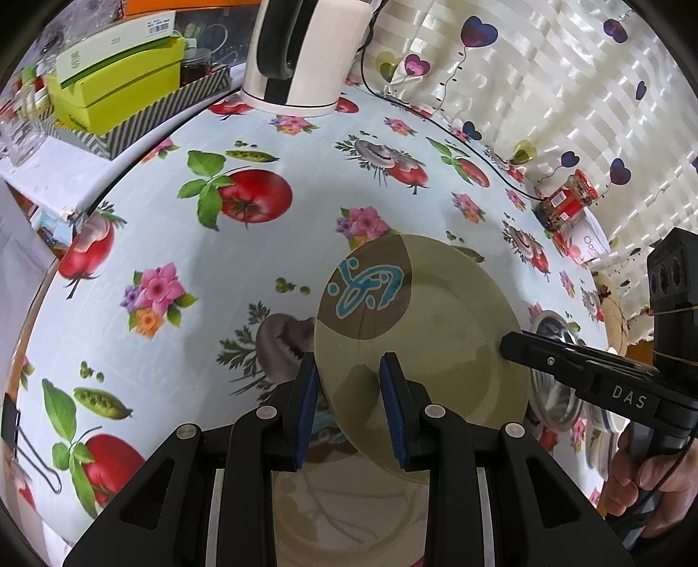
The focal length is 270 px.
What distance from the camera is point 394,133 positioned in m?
0.34

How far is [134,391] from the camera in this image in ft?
0.40

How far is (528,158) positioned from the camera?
0.41 meters

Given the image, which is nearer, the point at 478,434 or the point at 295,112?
the point at 478,434

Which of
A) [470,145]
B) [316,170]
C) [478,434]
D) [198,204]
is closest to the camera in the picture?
[478,434]

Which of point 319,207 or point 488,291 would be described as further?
point 319,207

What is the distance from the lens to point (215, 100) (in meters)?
0.28

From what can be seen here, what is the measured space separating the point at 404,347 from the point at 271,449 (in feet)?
0.31

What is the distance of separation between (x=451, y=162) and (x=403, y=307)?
325 mm

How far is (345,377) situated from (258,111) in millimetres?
329

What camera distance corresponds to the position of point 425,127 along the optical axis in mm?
395

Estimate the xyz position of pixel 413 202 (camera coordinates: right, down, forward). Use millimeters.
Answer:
(72, -98, 274)

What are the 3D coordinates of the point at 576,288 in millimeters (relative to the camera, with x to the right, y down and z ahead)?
(425, -9, 361)

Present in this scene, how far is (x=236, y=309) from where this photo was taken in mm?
169

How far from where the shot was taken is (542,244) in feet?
1.20

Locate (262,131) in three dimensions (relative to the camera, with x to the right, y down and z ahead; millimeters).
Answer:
(-95, -182, 253)

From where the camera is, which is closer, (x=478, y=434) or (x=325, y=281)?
(x=478, y=434)

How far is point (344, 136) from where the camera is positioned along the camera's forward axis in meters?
0.29

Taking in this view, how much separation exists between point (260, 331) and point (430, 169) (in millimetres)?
298

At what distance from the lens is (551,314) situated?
0.22 meters

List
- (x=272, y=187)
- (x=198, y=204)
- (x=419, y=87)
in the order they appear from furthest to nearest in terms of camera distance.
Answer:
(x=419, y=87), (x=272, y=187), (x=198, y=204)

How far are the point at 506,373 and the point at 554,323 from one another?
0.434ft

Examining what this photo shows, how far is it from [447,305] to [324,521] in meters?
0.16
